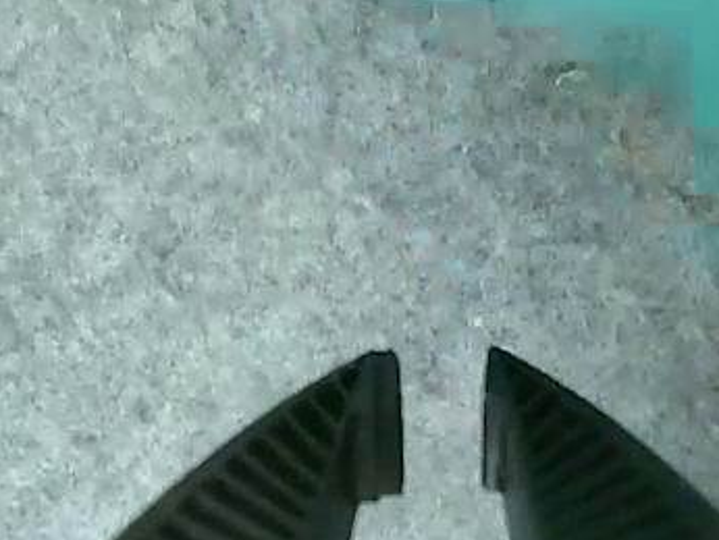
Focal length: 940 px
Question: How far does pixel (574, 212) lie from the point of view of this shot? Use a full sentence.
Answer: The estimated depth of pixel (574, 212) from the camera is 20.5 centimeters.

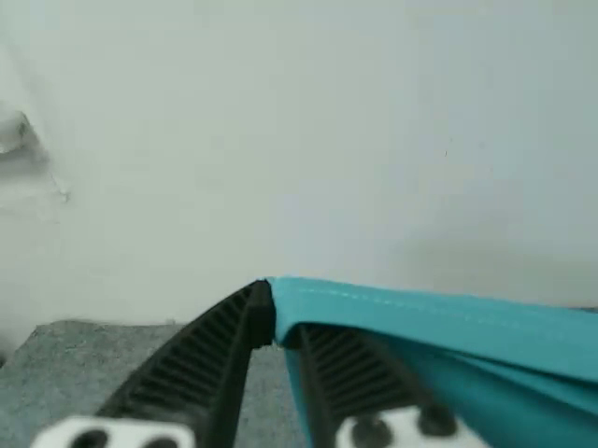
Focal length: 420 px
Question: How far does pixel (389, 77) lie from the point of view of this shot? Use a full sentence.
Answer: The estimated depth of pixel (389, 77) from the camera is 32.9 centimeters.

